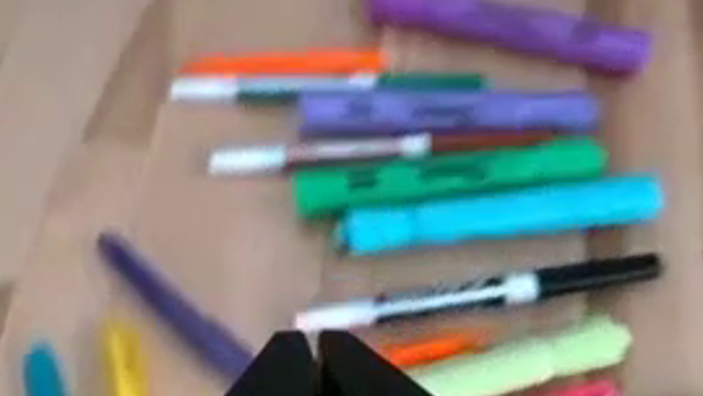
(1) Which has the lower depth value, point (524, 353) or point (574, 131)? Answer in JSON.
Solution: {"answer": "point (524, 353)"}
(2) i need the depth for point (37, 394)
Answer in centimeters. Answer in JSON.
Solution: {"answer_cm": 30.5}
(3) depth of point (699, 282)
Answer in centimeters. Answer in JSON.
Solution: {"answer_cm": 33.8}
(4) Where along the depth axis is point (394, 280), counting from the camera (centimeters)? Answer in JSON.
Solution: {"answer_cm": 33.8}
